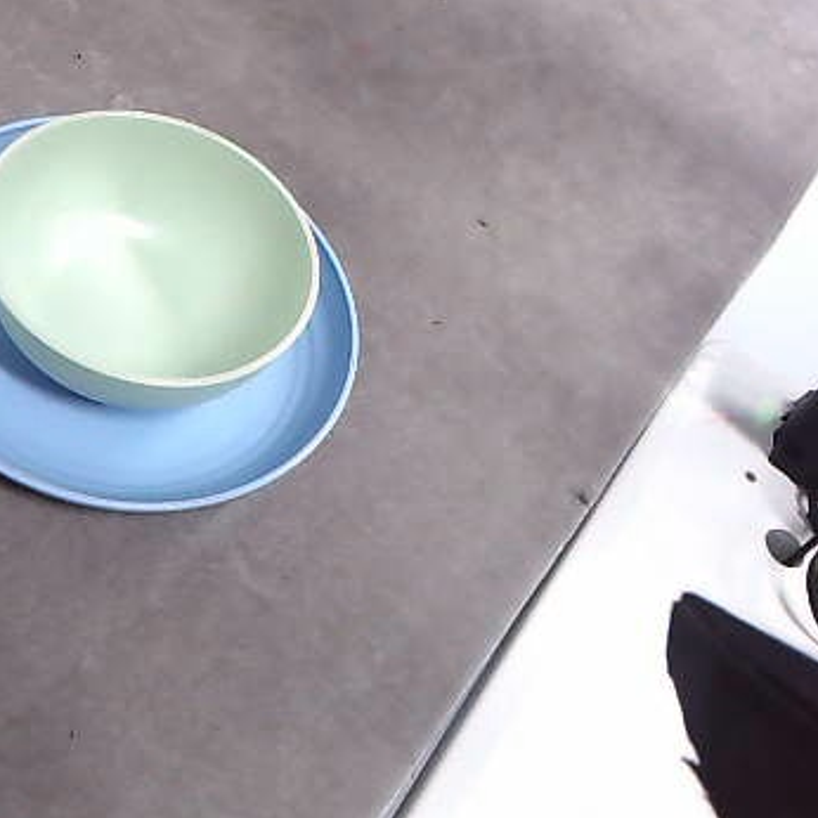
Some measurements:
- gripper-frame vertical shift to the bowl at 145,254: 1.8 in down
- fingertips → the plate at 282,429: 12.8 in
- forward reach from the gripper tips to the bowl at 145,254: 14.1 in
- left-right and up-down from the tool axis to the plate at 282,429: 0.1 in right; 4.3 in down
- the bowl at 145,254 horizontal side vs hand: Left
